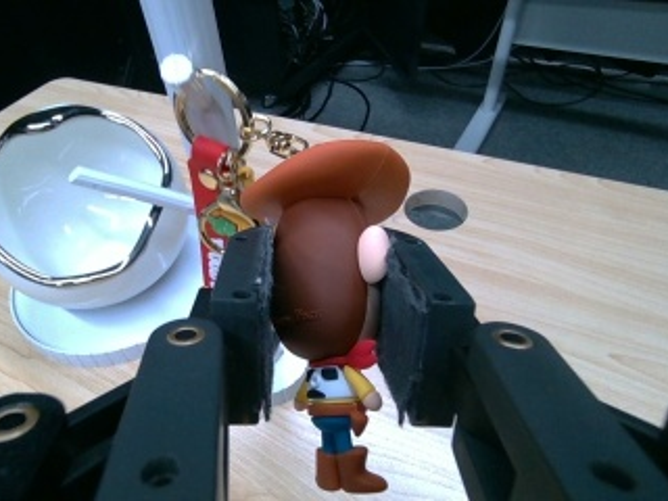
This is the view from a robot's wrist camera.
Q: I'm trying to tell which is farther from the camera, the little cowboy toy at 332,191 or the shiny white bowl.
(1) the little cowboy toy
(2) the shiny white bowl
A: 2
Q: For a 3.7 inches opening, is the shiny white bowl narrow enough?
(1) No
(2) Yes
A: 1
